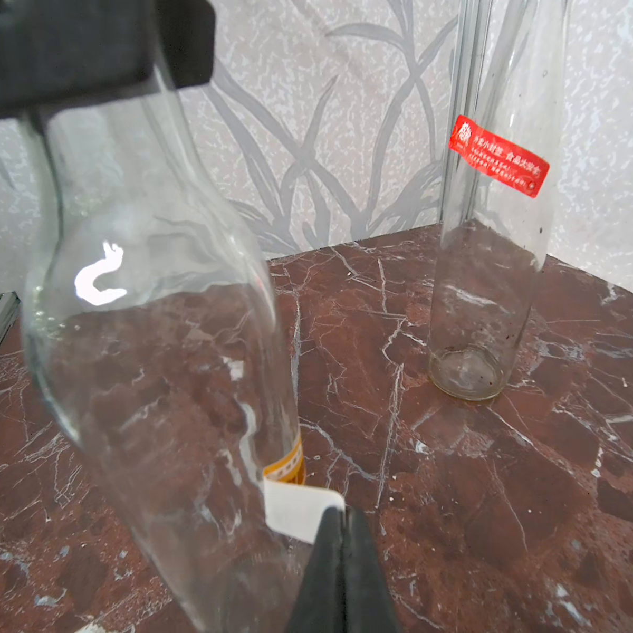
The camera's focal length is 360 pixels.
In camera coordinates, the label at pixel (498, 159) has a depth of 22cm.
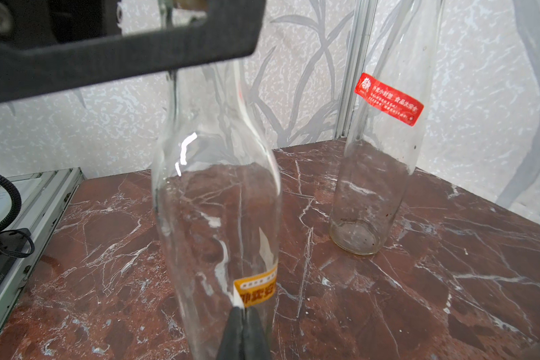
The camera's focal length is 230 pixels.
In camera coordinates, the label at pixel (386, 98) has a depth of 22cm.
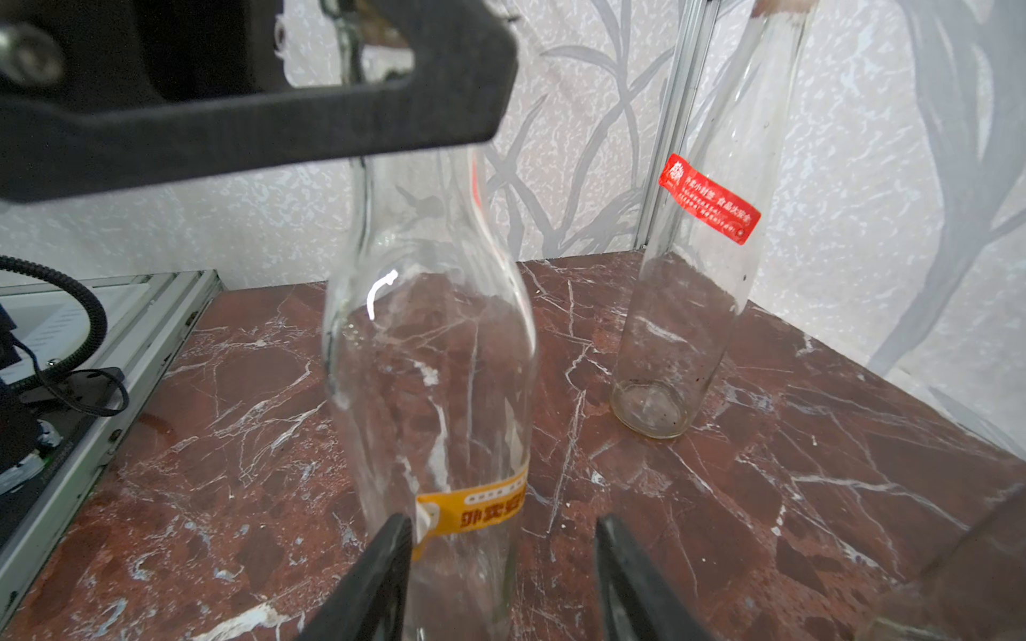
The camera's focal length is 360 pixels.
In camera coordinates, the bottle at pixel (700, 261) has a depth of 23cm.
